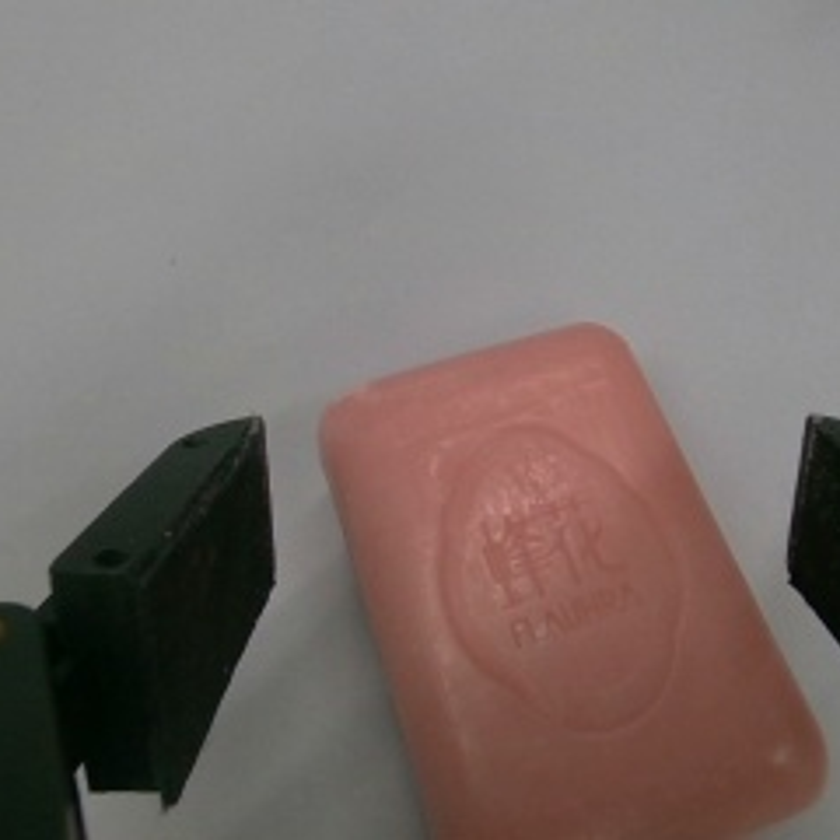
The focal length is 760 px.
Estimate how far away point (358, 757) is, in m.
0.12
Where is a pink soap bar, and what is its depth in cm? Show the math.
Location: (603, 712)
Endpoints: (381, 659), (731, 556)
Span in pixels = √((731 − 381)² + (659 − 556)²) = 365 px
Real span ≈ 5.1 cm
Depth = focal length × real span / span in pixels = 760 × 5.1 / 365 = 10.6 cm
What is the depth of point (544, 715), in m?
0.10
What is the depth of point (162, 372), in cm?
14.8
